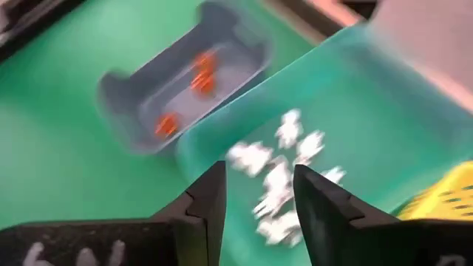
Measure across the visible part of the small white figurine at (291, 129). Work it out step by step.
Physical size ≈ 2.1 cm
Edge pixels: (281, 125), (301, 133)
Size in pixels = √((301 - 281)² + (133 - 125)²) = 22 px
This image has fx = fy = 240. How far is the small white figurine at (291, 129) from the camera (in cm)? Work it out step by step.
Distance from the camera = focal length · physical size / size in pixels = 240 · 2.1 / 22 = 22.9 cm
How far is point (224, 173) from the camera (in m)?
0.093
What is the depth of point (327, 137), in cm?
23.9
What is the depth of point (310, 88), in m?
0.243
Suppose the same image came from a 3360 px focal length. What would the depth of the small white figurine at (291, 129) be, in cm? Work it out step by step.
Distance from the camera = focal length · physical size / size in pixels = 3360 · 2.1 / 22 = 320.7 cm
